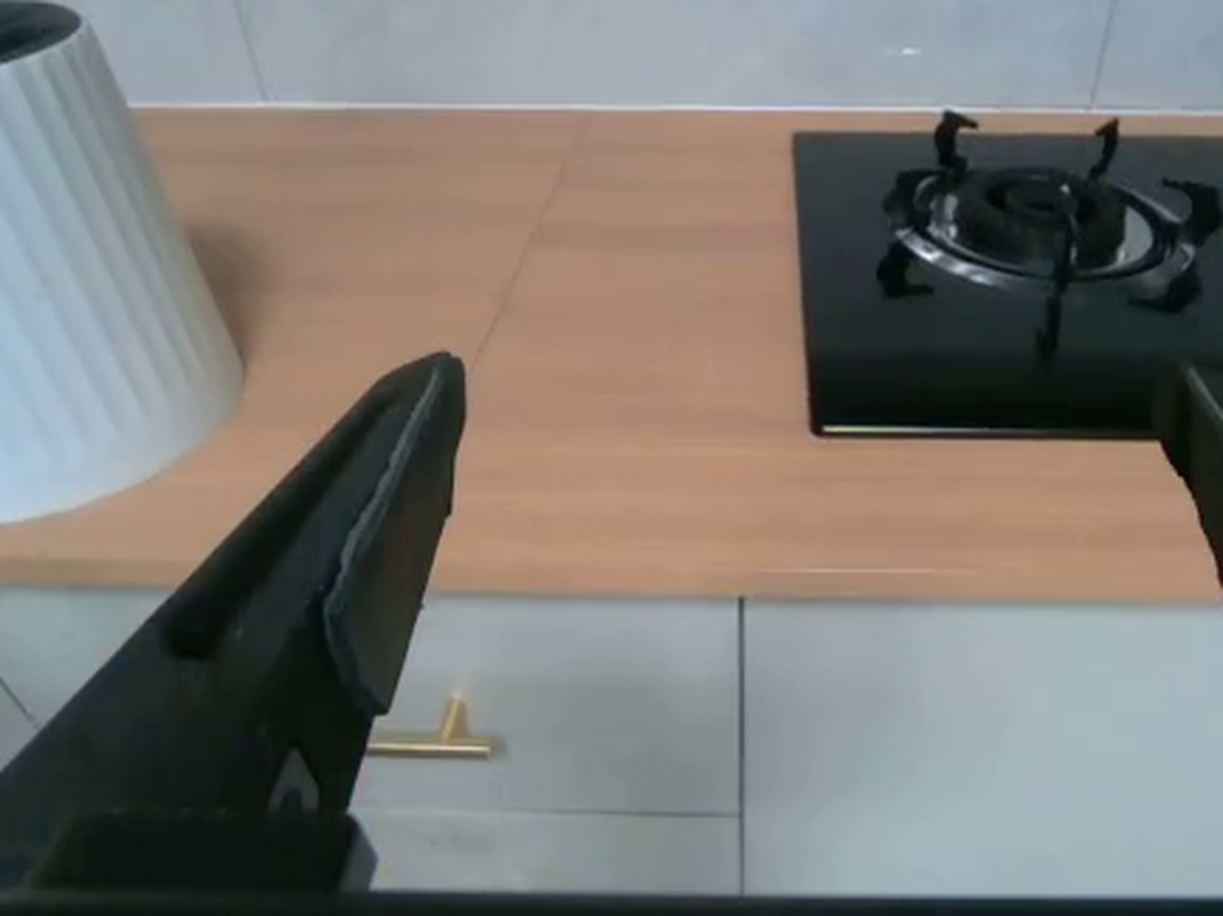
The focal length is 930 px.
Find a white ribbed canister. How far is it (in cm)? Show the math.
Pixel: (49, 376)
Endpoints: (46, 7), (46, 511)
Apparent span = 511 - 7 = 504 px
Physical span ~ 23.1 cm
Depth = focal length * physical span / apparent span = 930 * 23.1 / 504 = 42.6 cm
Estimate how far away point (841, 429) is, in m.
0.476
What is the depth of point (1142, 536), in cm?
42.9
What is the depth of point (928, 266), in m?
0.596
